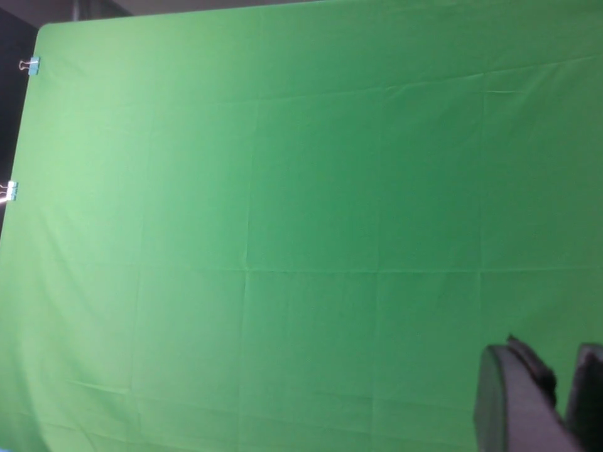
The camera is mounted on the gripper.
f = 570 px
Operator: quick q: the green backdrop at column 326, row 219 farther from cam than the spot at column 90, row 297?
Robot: No
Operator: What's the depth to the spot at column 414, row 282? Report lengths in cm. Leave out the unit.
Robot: 62.9
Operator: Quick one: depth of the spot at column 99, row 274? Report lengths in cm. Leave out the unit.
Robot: 81.2
